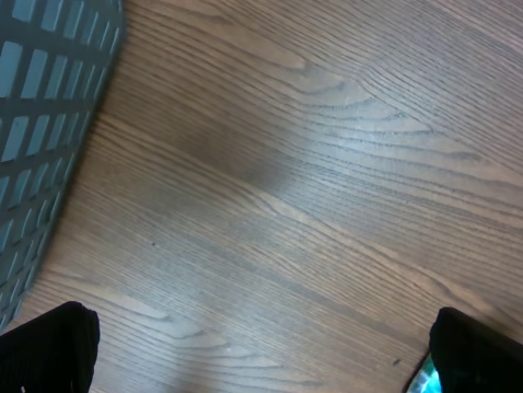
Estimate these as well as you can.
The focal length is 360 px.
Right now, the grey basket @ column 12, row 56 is 16cm from the gripper tips.
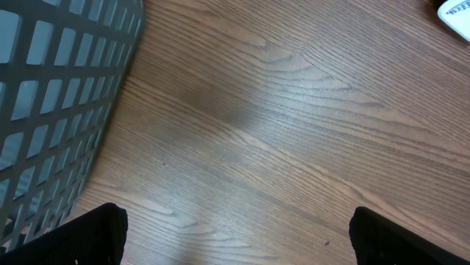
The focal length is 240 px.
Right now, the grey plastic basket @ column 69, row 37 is 16cm from the gripper tips.
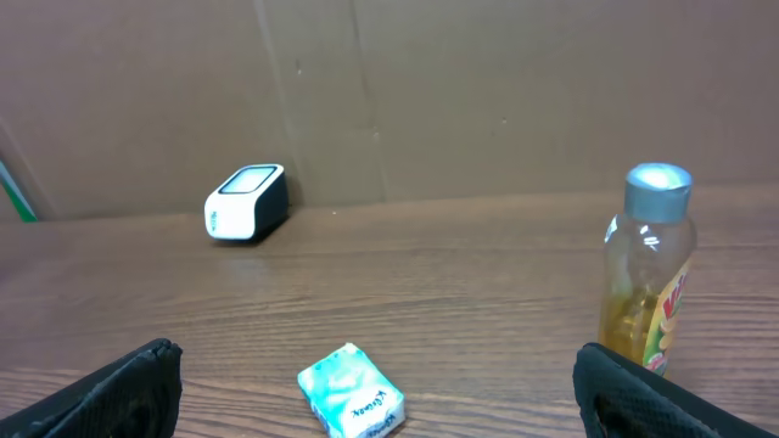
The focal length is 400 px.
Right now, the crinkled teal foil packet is 20cm from the gripper tips.
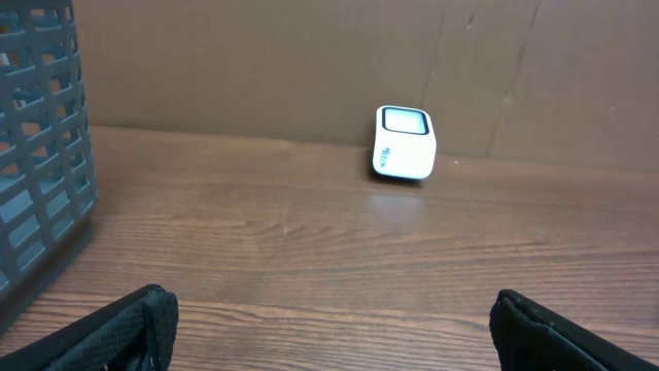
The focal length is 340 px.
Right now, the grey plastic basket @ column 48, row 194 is 28cm from the gripper tips.
